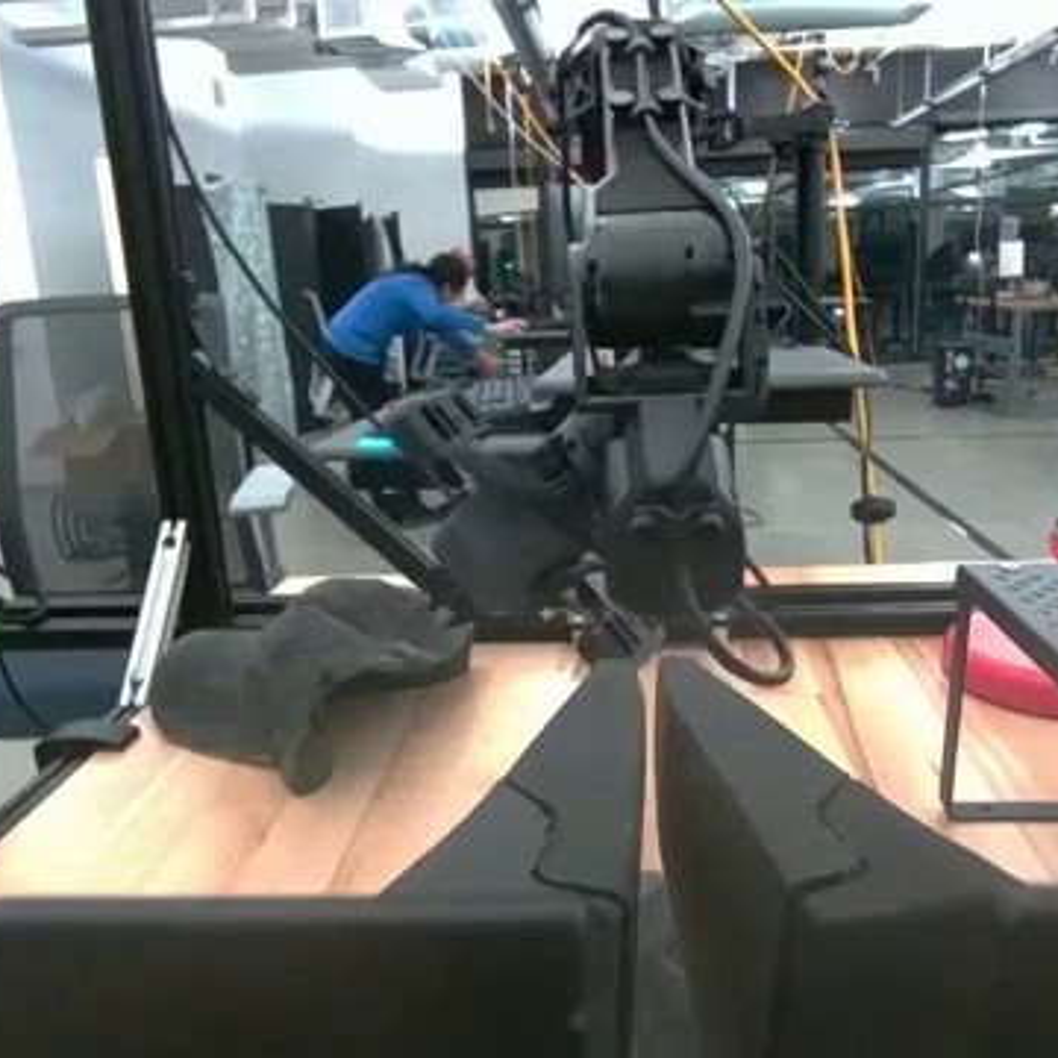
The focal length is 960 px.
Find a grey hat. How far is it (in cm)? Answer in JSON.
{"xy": [245, 686], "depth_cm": 57.9}
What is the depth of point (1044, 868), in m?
0.456
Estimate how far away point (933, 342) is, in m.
4.938
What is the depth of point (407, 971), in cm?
3.4
